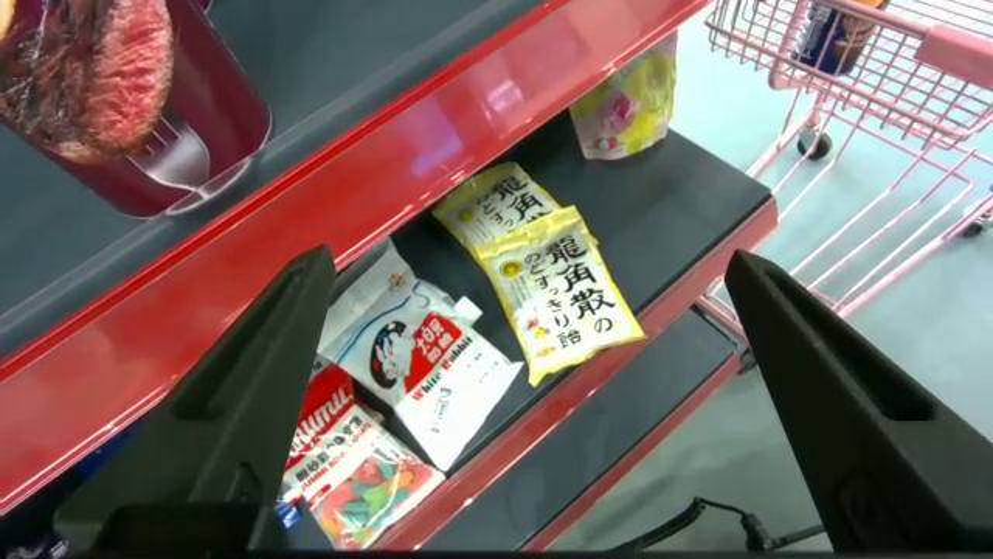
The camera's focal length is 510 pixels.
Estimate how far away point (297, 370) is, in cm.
10.4
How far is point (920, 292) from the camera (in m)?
1.04
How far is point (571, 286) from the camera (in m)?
0.58
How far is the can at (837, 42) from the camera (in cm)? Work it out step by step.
Real size ≈ 6.4 cm
Endpoints: (806, 29), (860, 52)
Size in pixels = √((860 − 806)² + (52 − 29)²) = 59 px
Depth = focal length × real size ÷ size in pixels = 510 × 6.4 ÷ 59 = 55.3 cm
